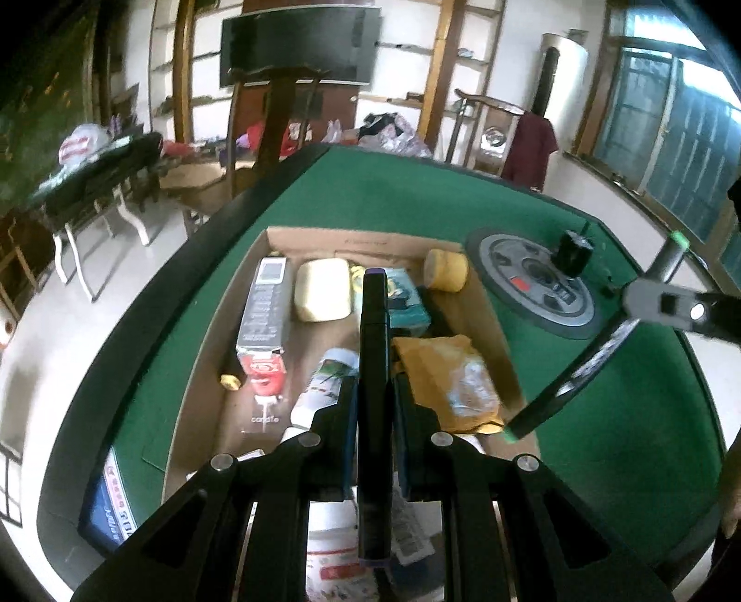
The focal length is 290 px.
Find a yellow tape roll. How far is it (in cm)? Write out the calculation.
Position in the image: (446, 270)
Opposite edges: (423, 267), (467, 274)
Apparent span = sqrt((467 - 423)^2 + (274 - 267)^2) = 45 px
Physical span ≈ 4.1 cm
Distance = focal length * physical span / apparent span = 290 * 4.1 / 45 = 26.4 cm
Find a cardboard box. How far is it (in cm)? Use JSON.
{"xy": [214, 417], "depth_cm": 15.6}
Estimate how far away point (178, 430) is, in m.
0.12
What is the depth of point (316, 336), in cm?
21.2
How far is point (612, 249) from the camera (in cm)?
49.6
